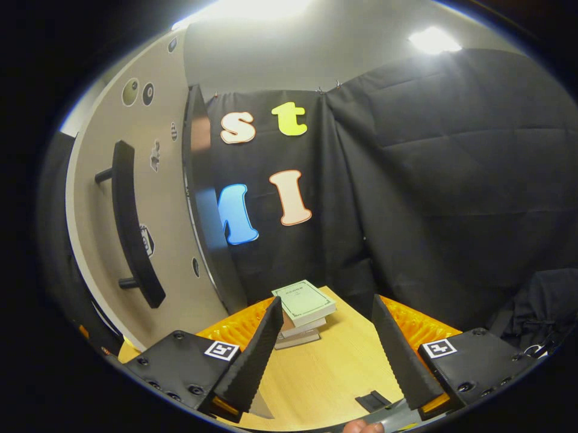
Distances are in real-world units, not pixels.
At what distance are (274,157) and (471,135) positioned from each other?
0.951 meters

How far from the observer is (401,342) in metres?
0.066

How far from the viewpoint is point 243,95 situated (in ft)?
3.080

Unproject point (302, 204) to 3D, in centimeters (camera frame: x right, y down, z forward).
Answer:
(7.0, -7.0, 100.8)

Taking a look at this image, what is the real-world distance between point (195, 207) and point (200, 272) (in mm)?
161

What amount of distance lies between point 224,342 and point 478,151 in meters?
0.894

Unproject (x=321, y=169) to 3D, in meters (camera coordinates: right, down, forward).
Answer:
(0.176, -0.300, 1.030)

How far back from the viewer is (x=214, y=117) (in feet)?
2.831

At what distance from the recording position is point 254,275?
3.005 ft

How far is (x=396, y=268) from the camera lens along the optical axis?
0.795 metres

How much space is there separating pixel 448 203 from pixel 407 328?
0.756m

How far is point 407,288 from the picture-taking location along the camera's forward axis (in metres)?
0.746

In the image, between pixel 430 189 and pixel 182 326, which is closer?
pixel 182 326

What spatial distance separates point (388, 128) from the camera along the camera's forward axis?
74.1 centimetres

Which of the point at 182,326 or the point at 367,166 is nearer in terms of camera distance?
the point at 182,326

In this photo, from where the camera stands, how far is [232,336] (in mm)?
88
